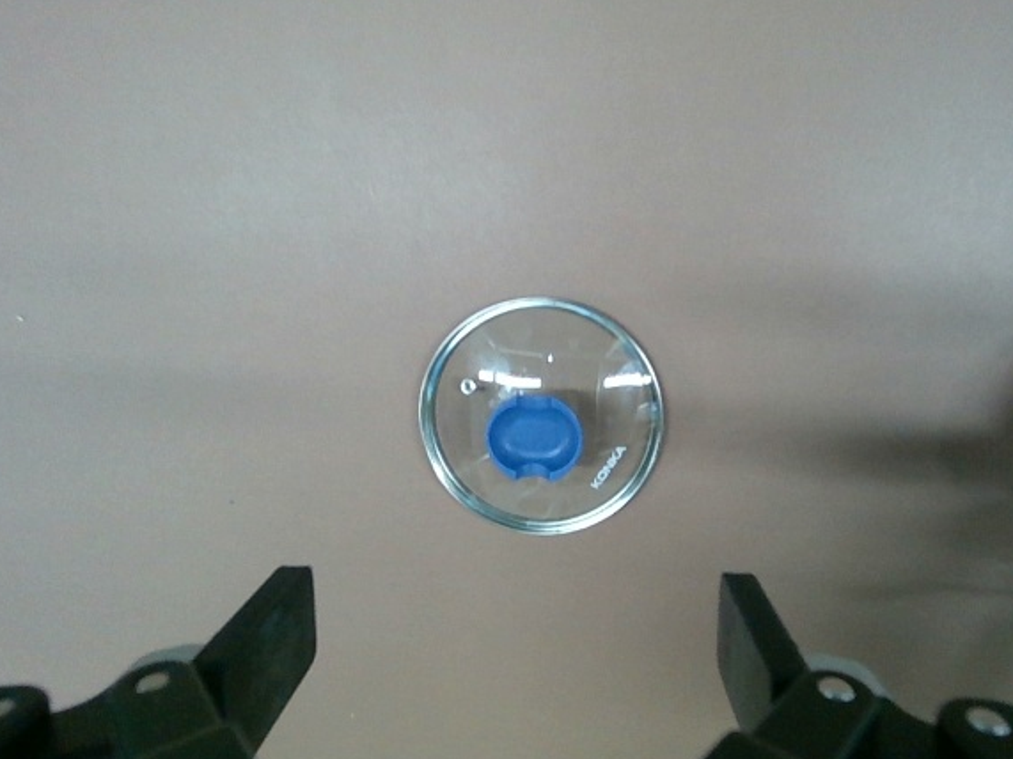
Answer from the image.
**Which would more easily pass through a narrow gap, the blue knob at <533, 433> or the lid at <549, 467>?
A: the lid
B: the blue knob**
B

**Held up at the same distance, which would hide a smaller area of the wall behind it, the lid at <549, 467> or the blue knob at <533, 433>?
A: the blue knob
B: the lid**
A

